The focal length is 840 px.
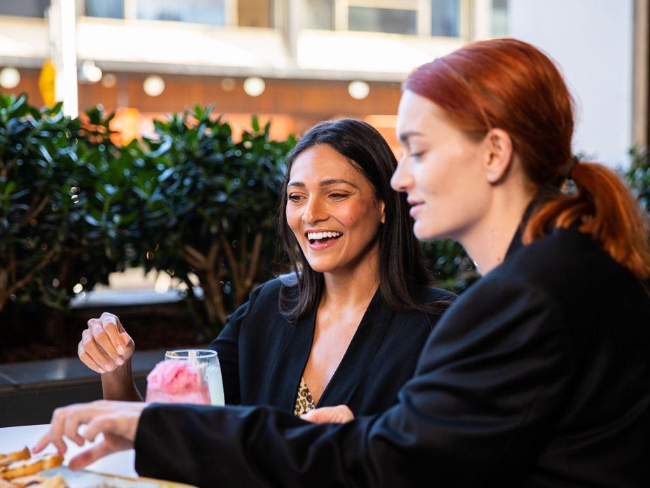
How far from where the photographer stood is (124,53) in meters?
15.3

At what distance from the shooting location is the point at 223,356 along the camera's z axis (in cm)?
220

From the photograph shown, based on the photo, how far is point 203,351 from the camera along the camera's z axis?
1598mm

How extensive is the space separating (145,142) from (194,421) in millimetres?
2609

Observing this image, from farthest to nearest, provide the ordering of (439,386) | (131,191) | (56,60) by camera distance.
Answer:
1. (56,60)
2. (131,191)
3. (439,386)

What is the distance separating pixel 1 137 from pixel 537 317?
2.55 meters

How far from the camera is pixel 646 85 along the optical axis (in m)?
5.85

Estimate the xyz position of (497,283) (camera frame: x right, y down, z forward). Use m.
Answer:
(0.23, 0.05, 1.13)

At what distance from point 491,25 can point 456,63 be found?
1848cm

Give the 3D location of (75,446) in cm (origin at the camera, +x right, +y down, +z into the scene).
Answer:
(-44, 36, 149)

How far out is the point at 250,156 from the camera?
143 inches

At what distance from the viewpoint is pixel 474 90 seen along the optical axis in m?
1.21

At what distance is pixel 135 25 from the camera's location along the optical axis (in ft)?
51.2

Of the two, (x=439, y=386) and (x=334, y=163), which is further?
(x=334, y=163)

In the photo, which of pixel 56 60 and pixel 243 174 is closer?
pixel 243 174

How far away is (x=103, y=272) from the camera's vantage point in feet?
11.8

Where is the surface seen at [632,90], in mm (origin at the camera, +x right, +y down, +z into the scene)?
(2181, -1086, 5968)

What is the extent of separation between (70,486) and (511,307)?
721 millimetres

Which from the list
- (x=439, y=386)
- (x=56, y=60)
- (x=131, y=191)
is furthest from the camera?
(x=56, y=60)

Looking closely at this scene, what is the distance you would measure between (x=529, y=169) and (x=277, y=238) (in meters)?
1.97

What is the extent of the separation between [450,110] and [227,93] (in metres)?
15.2

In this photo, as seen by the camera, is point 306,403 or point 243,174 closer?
point 306,403

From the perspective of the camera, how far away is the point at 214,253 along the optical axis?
3634 mm
